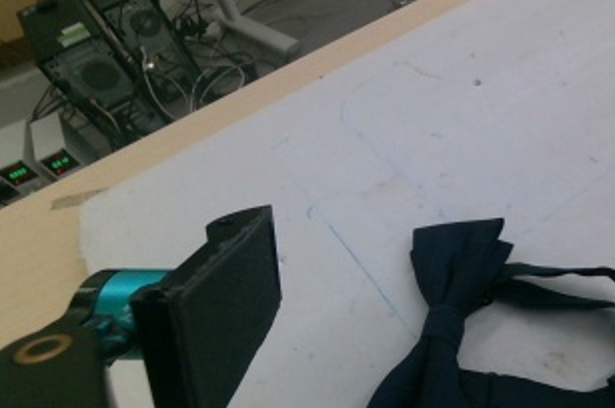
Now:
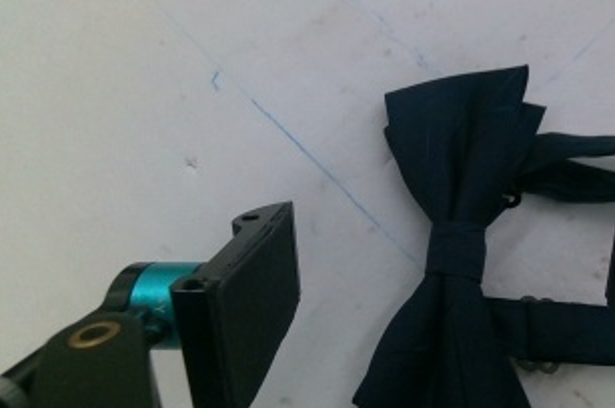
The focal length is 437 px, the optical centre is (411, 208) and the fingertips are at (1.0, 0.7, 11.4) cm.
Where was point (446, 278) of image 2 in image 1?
[432, 340]
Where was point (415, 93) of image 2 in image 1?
[432, 229]
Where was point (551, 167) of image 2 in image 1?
[516, 284]
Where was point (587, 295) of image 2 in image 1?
[537, 376]
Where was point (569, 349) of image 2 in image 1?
out of view
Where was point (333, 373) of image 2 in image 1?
out of view
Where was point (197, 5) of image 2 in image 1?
[309, 168]
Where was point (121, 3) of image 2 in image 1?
[264, 164]
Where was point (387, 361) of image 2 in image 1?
[383, 392]
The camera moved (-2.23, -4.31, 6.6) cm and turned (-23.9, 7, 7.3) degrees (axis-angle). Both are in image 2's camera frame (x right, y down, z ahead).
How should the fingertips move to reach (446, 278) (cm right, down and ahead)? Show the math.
In image 1: (432, 340)
Lens distortion: small
With the camera's turn undone = (432, 340) rotated by (23.9, -7, -7.3) degrees = (383, 154)
Parallax in y = 154 − 278 = -124 px
Pixels from centre = 154 − 208 = -54 px
Depth = (focal length × move down − pixels from centre × move ahead) ÷ parallax = (437 × (-4.31) − (-54) × 6.6) ÷ (-124) = (-1883.47 − (-356.4)) ÷ (-124) = -1527.07 ÷ (-124) = 12.3 cm
Right of the camera = (x − centre x) × depth ÷ focal length = (446 − 411) × 12.3 ÷ 437 = 1.0 cm
Down from the camera = (y − centre y) × depth ÷ focal length = (278 − 208) × 12.3 ÷ 437 = 2.0 cm
Offset = (right, down, depth) − fingertips = (1.0, 2.0, 12.3) − (1.0, 0.7, 11.4) = (0.0, 1.3, 0.9) cm
Would closing now pinch that exact spot? maybe
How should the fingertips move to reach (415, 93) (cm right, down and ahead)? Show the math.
In image 1: (432, 229)
Lens distortion: small
With the camera's turn undone = (432, 229) rotated by (23.9, -7, -7.3) degrees = (368, 40)
Parallax in y = 40 − 93 = -53 px
Pixels from centre = 40 − 208 = -168 px
Depth = (focal length × move down − pixels from centre × move ahead) ÷ parallax = (437 × (-4.31) − (-168) × 6.6) ÷ (-53) = (-1883.47 − (-1108.8)) ÷ (-53) = -774.67 ÷ (-53) = 14.6 cm
Right of the camera = (x − centre x) × depth ÷ focal length = (415 − 411) × 14.6 ÷ 437 = 0.1 cm
Down from the camera = (y − centre y) × depth ÷ focal length = (93 − 208) × 14.6 ÷ 437 = -3.8 cm
Offset = (right, down, depth) − fingertips = (0.1, -3.8, 14.6) − (1.0, 0.7, 11.4) = (-0.9, -4.5, 3.2) cm
Would closing now pinch that exact spot? no
